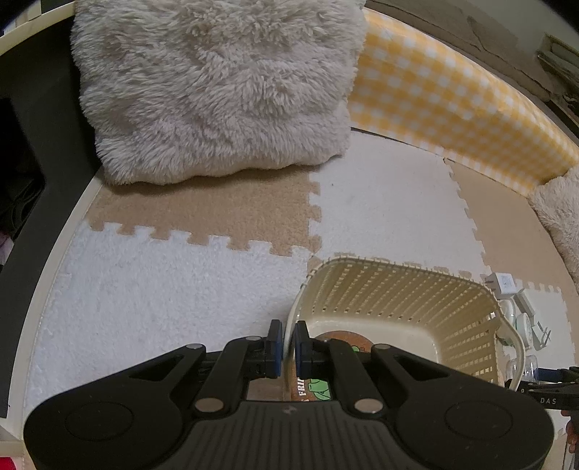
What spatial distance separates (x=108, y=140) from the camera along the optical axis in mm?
241

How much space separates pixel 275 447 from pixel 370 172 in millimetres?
413

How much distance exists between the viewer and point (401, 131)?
1.444 ft

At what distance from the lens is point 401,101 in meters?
0.378

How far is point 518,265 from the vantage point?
35.7 centimetres

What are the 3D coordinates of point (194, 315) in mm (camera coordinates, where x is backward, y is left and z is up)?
(-245, 90, -50)

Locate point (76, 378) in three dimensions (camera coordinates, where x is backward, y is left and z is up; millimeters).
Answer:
(-187, 209, -114)

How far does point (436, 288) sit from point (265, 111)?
0.246m

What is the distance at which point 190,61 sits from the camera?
0.192 meters

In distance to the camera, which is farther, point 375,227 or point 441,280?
point 375,227

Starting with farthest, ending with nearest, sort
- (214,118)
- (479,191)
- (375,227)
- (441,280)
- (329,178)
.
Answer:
(479,191) > (329,178) > (375,227) > (214,118) > (441,280)

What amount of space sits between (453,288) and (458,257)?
16.5 centimetres

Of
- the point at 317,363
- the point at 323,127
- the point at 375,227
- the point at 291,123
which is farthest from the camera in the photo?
the point at 375,227

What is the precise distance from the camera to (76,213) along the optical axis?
0.898 feet

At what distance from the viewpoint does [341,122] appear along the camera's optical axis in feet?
1.084

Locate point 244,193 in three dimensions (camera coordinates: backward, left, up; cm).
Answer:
(-33.0, 5.5, 8.8)

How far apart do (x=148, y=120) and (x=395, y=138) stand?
432 millimetres

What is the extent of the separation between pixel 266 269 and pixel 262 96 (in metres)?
0.184

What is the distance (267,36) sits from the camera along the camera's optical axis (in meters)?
0.196

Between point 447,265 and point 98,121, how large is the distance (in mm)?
477

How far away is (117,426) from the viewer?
4.3 centimetres

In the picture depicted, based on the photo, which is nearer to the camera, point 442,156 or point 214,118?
point 214,118

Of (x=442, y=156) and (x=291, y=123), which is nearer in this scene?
(x=291, y=123)
